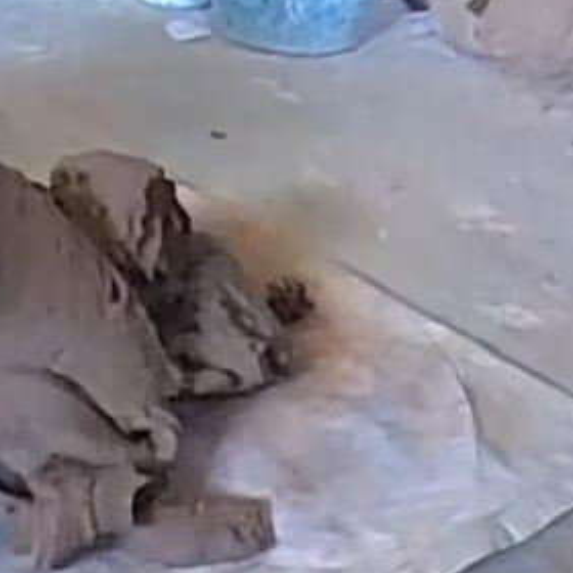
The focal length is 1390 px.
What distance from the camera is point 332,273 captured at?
0.995 meters

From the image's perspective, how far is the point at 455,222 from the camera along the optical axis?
112.6cm

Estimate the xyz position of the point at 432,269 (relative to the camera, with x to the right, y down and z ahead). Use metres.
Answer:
(0.107, -0.013, 1.039)

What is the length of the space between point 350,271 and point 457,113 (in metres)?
0.399

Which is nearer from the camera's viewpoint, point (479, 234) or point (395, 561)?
point (395, 561)

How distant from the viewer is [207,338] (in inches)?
31.74

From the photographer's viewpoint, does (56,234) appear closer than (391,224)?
Yes

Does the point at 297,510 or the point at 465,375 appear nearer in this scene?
the point at 297,510

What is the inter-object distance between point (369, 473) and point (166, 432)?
0.428 feet

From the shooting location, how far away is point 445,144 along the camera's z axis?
1.276 meters

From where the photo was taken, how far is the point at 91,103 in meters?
1.240

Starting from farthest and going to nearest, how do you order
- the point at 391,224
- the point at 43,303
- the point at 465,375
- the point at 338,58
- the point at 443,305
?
1. the point at 338,58
2. the point at 391,224
3. the point at 443,305
4. the point at 465,375
5. the point at 43,303

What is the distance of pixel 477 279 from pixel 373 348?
0.157 m

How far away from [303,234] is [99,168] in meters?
0.290

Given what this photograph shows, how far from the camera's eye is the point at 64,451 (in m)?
0.701

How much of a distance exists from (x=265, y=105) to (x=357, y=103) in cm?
9.8

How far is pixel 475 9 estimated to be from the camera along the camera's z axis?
60.88 inches

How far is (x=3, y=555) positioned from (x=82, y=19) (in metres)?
0.906

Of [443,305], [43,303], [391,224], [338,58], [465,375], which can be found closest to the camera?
[43,303]

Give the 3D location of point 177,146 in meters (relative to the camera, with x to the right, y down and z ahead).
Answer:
(-0.092, -0.118, 1.169)

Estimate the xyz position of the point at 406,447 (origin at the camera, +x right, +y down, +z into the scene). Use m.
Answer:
(0.068, 0.091, 0.816)

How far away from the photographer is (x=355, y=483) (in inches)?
30.59

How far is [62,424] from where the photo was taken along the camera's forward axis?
702mm
